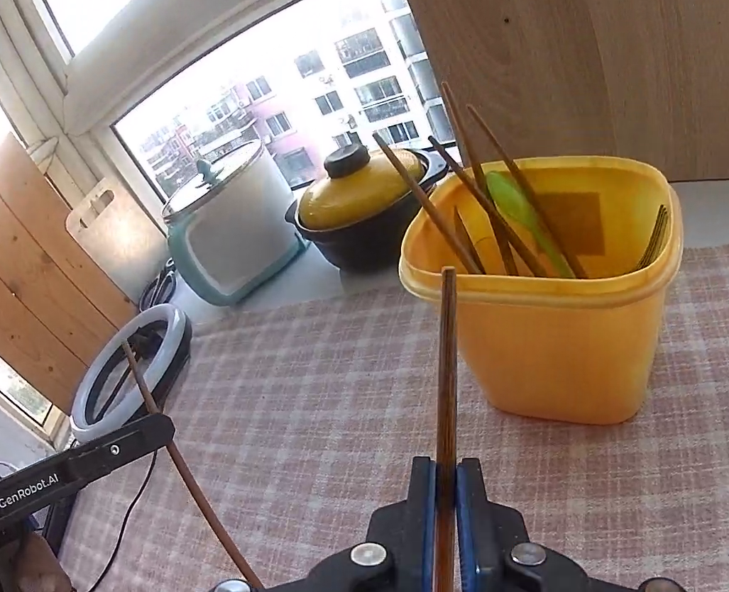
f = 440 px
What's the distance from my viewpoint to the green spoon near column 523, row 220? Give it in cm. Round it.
26
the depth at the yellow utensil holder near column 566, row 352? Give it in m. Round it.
0.20
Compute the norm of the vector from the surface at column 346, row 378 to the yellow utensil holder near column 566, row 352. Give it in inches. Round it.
9
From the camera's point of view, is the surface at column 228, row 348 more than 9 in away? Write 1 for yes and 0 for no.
1
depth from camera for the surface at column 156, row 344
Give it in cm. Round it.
59
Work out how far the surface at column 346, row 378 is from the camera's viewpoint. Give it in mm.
386
